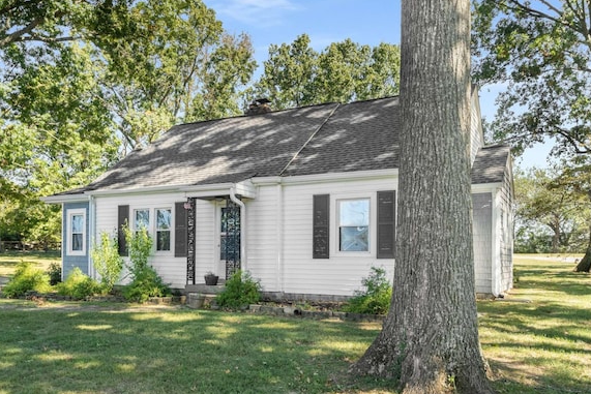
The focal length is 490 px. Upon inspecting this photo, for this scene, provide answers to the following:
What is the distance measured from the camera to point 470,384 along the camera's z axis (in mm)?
4723

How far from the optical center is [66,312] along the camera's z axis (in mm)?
10486

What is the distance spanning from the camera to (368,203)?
38.2 ft

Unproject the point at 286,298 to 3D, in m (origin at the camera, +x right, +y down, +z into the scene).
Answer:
(-0.23, 2.54, 12.31)

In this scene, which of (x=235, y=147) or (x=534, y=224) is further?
(x=534, y=224)

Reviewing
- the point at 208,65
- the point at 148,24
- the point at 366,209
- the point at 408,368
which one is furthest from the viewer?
the point at 208,65

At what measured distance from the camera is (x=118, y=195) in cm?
1493

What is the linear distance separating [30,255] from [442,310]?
122ft

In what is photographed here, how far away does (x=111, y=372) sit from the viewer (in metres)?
5.69

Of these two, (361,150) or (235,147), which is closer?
(361,150)

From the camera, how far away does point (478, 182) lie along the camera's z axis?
486 inches

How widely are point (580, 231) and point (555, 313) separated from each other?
5587 millimetres

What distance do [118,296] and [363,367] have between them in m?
9.98

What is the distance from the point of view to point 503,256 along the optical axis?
14.4 metres

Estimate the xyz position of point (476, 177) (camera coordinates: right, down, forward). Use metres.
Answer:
(4.64, -0.50, 12.68)

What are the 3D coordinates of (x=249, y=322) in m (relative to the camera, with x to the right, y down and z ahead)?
(-0.86, 2.35, 9.24)

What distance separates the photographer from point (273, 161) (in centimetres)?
1355

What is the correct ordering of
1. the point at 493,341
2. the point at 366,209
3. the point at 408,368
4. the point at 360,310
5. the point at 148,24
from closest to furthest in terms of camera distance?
the point at 408,368 < the point at 493,341 < the point at 360,310 < the point at 366,209 < the point at 148,24

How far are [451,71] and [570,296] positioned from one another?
10864 mm

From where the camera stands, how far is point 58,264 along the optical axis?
17446mm

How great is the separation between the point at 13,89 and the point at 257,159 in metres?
11.8

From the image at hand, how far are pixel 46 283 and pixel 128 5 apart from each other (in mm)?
9899
